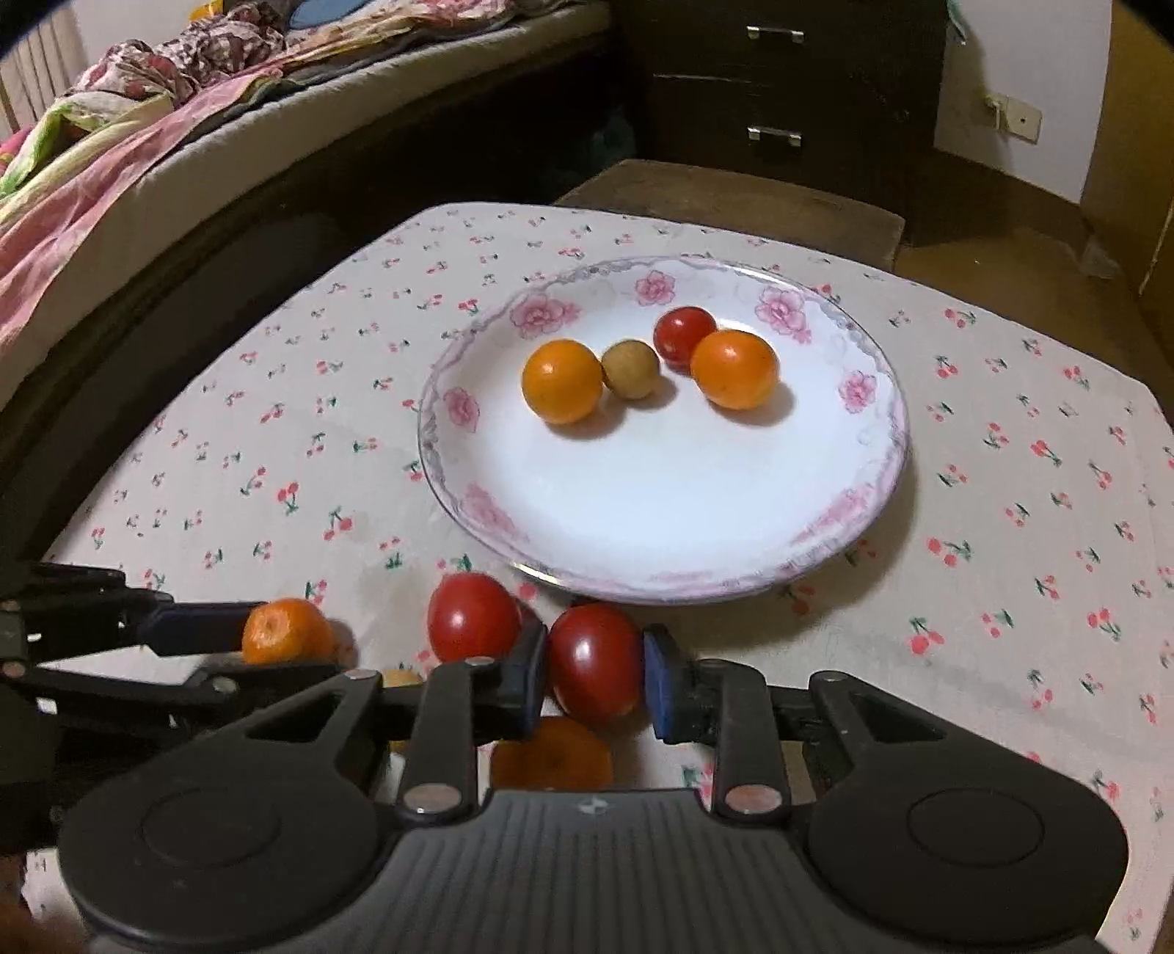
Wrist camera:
If a tool must reach the orange seen at column 560, row 376 from the side facing the dark dresser, is that left or right, from the camera's view?
Right.
Two claims: the orange seen at column 560, row 376 is to the left of the dark dresser, or the orange seen at column 560, row 376 is to the right of the dark dresser, from the camera's view. Which direction appears in the false claim: right or left?
Right.
